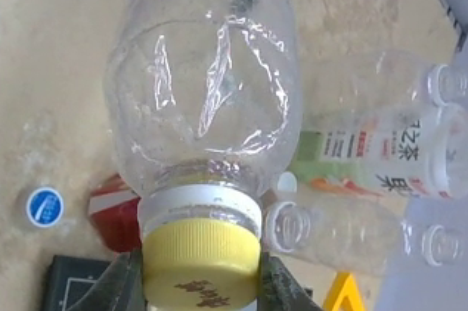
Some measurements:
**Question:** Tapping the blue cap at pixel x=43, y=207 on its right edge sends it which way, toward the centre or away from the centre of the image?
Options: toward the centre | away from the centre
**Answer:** away from the centre

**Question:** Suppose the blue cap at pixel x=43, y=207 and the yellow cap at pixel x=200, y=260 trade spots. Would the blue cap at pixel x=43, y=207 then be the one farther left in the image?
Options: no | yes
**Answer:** no

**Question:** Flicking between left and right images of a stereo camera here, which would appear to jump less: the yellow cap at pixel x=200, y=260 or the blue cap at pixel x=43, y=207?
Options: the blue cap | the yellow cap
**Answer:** the blue cap

